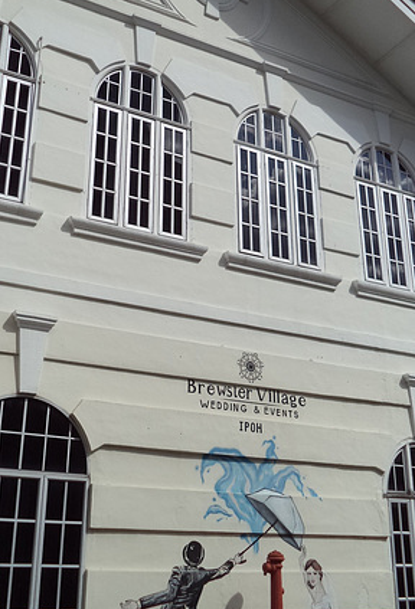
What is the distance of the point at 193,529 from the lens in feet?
30.4

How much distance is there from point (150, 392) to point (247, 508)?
6.04 feet

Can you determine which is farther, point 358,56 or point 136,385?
point 358,56

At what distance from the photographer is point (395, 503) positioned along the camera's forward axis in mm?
10999

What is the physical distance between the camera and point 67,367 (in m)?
9.07

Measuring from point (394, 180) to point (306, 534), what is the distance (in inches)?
240

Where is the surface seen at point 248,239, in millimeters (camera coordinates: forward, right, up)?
(11133, 576, 910)

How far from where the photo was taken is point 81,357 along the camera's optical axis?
918 centimetres

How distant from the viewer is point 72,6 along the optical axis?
10.8 metres

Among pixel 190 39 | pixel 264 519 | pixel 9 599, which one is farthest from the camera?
pixel 190 39

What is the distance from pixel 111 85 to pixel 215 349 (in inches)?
152

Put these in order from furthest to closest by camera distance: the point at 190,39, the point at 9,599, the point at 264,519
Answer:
the point at 190,39 → the point at 264,519 → the point at 9,599

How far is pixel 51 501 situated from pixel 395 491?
16.1 feet

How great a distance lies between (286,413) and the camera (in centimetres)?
1044

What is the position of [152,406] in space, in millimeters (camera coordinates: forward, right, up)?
(9462, -651, -1201)

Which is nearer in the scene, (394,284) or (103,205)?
(103,205)

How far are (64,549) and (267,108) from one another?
700cm

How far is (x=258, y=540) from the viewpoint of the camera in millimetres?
9686

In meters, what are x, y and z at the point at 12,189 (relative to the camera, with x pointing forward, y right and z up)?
(9.54, -2.34, 1.38)

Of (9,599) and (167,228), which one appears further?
(167,228)

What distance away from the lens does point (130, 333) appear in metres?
9.61

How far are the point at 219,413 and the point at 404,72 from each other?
7.12m

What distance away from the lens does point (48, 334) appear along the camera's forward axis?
9036 mm
